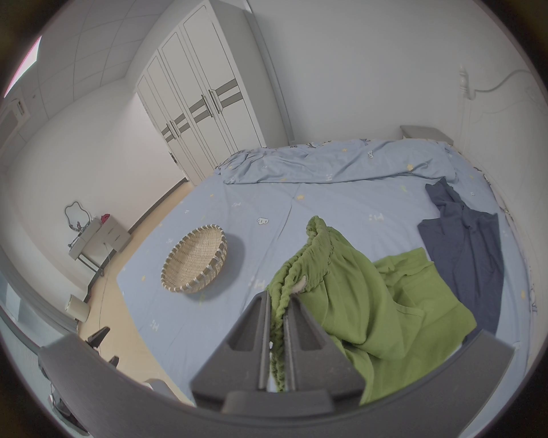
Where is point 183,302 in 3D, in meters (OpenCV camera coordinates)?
(-0.318, 0.293, 0.426)

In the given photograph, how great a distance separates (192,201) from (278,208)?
74.1 cm

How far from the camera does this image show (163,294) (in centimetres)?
47.7

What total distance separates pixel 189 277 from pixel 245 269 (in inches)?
9.44

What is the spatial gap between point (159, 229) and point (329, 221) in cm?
110.1

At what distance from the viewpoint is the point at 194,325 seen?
35.7 centimetres

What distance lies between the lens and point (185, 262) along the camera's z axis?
55.0cm

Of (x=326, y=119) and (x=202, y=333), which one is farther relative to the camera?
(x=326, y=119)

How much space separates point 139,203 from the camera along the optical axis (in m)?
3.003

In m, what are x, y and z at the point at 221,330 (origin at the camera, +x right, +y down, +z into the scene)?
(-0.141, 0.303, 0.331)

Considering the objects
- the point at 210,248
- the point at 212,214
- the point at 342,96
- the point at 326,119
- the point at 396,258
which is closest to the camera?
the point at 396,258

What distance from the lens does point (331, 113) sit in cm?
120.4

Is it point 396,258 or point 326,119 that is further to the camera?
point 326,119

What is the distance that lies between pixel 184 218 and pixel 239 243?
54.8 centimetres

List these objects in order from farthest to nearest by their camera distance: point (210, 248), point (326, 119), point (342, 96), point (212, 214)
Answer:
point (326, 119), point (342, 96), point (212, 214), point (210, 248)

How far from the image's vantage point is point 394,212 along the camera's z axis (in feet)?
1.342

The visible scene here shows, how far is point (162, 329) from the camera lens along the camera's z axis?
366 millimetres

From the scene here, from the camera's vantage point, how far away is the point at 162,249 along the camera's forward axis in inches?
27.77

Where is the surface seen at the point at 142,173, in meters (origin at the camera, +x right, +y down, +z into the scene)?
(-3.272, -1.130, 2.833)

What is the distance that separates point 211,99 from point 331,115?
3.747ft

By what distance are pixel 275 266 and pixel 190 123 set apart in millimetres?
1767

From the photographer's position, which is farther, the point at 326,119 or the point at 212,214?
the point at 326,119

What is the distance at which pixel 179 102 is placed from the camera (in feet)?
3.780
